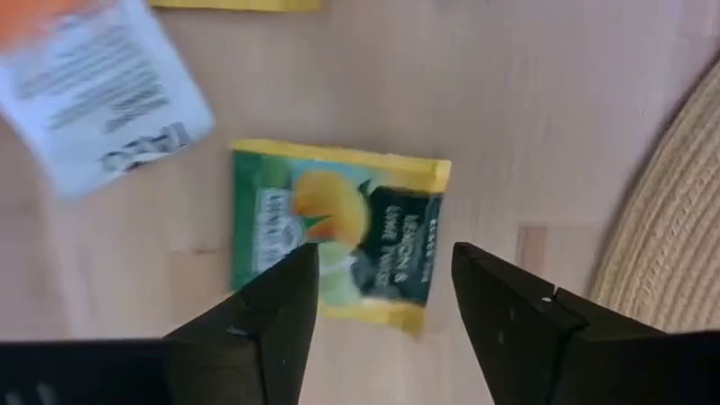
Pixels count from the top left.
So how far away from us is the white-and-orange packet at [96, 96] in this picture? 126 mm
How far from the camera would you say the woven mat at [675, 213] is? 130 mm
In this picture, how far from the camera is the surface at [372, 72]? 125 mm
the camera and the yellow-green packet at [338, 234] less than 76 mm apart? no
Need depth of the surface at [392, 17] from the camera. 121 mm
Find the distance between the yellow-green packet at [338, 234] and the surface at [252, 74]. 63 mm
